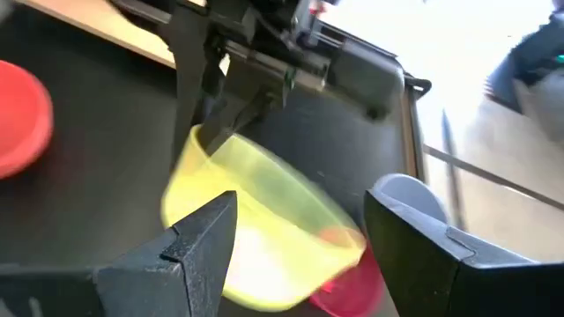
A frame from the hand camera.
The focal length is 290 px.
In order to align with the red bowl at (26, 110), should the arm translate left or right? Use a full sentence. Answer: The red bowl at (26, 110) lies to the gripper's left.
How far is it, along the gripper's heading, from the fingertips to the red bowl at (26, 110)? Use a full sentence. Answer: The axial distance from the jaws to the red bowl at (26, 110) is 0.246 m.
